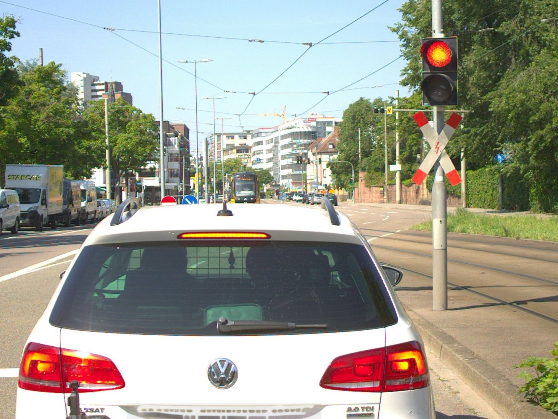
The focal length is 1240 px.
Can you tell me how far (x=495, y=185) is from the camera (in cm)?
7379

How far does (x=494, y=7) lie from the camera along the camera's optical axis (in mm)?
55563

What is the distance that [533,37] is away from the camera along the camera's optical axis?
5541cm

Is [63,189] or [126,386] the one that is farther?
[63,189]

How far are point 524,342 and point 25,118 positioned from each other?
56.5 meters

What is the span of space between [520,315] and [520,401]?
17.3 feet

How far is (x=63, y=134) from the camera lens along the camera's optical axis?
2622 inches

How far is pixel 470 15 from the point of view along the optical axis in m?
56.2

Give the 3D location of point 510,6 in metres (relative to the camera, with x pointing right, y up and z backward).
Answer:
(10.39, 9.04, -55.89)

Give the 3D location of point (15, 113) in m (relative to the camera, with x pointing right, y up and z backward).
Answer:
(-11.69, 4.22, -54.85)

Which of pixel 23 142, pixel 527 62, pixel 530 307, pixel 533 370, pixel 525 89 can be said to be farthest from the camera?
pixel 23 142

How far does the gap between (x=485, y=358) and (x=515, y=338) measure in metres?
1.38

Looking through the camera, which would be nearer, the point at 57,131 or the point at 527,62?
the point at 527,62

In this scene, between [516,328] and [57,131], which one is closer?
[516,328]

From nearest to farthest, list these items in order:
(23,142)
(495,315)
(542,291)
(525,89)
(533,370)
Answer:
(533,370), (495,315), (542,291), (525,89), (23,142)

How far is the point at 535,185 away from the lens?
208 feet

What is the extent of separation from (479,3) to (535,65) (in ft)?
12.2

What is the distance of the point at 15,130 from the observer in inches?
2567

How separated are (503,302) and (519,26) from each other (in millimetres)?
40734

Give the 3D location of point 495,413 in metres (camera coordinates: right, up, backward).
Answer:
(1.47, -1.38, -8.47)

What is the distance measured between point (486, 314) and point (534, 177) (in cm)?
4609

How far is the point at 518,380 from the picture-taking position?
900 cm

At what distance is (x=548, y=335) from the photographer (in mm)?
11601
